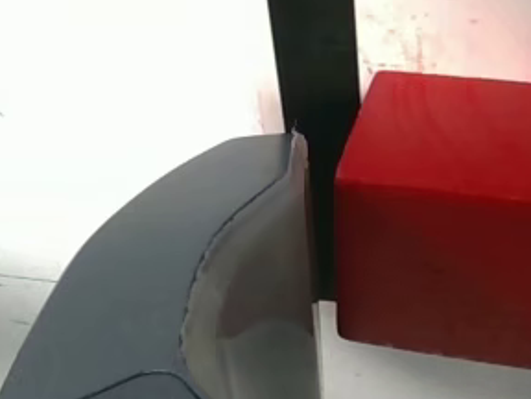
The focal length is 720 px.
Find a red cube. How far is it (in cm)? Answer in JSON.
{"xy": [458, 170], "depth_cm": 12.2}
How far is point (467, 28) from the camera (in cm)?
14.1
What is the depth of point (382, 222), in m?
0.124
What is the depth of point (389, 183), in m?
0.120
